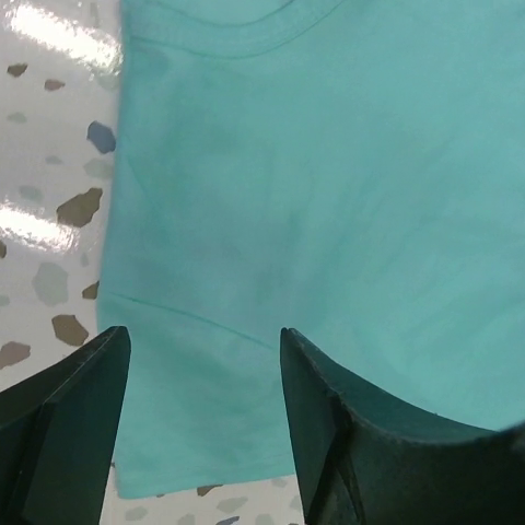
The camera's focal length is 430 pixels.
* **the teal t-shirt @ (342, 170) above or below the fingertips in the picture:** above
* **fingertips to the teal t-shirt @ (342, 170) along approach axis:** 11.4 cm
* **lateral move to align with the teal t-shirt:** right: 7.3 cm
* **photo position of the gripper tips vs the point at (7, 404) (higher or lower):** higher
